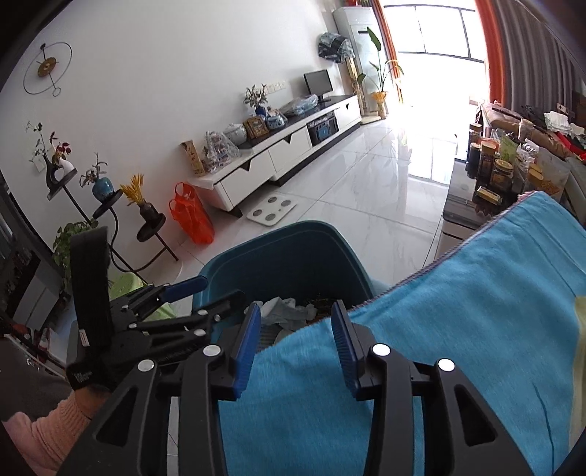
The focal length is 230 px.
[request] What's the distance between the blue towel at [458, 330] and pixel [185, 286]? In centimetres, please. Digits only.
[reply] 25
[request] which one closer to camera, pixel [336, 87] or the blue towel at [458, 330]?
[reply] blue towel at [458, 330]
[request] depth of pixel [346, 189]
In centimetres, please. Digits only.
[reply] 149
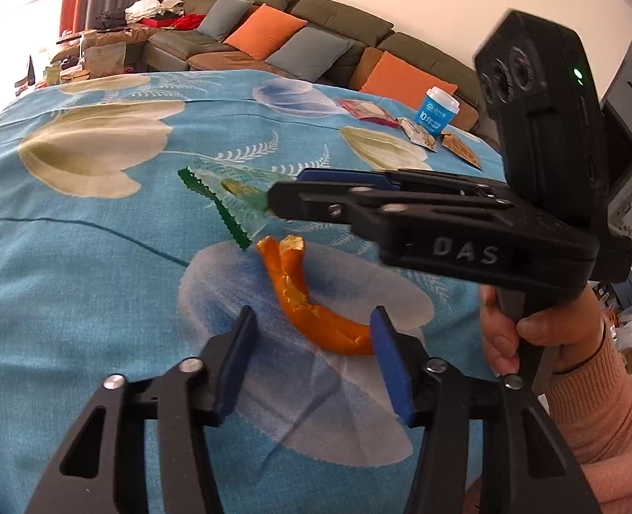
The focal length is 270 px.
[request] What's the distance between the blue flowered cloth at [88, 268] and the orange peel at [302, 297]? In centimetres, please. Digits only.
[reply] 11
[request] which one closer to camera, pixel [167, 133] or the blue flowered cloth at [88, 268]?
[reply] blue flowered cloth at [88, 268]
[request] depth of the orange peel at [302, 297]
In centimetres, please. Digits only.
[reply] 13
